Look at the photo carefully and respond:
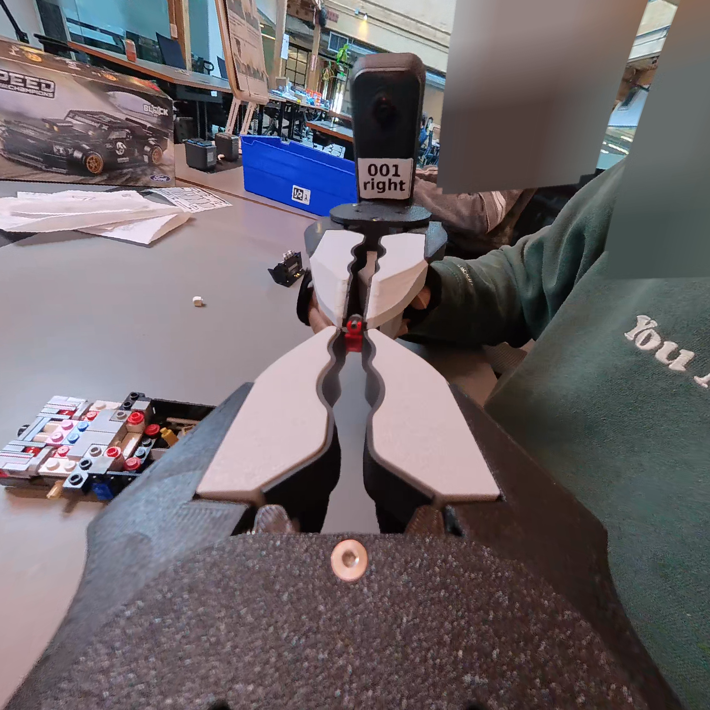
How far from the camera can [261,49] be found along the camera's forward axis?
102.0cm

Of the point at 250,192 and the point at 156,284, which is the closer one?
the point at 156,284

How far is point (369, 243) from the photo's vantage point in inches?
8.20

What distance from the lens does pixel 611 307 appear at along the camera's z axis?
22.1 cm

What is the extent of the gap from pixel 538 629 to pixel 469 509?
20 mm

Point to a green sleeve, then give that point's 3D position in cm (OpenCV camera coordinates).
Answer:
[499, 284], at (16.8, -8.2, 34.6)

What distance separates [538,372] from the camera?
262mm

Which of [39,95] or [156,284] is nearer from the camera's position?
[156,284]

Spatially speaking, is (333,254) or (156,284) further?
(156,284)

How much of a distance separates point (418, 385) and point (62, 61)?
65.2cm

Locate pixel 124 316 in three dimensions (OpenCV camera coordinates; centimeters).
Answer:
(-21.7, -3.6, 28.1)

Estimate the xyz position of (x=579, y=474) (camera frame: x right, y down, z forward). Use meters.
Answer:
(0.152, 0.081, 0.201)

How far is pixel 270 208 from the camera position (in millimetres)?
635

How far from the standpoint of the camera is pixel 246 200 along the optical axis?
63.2cm

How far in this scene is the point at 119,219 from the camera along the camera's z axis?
15.41 inches

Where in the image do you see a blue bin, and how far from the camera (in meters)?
(296, 173), 0.632 meters

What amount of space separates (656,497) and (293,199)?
0.730m

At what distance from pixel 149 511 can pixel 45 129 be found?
2.062 ft

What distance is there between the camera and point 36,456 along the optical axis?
0.514ft

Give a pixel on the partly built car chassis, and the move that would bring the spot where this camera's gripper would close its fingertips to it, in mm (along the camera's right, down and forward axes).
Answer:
(77, 442), offset (-153, 58, 21)

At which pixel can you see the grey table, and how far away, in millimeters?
[154,326], 281 millimeters

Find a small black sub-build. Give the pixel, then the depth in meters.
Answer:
[288, 267], 0.404 meters
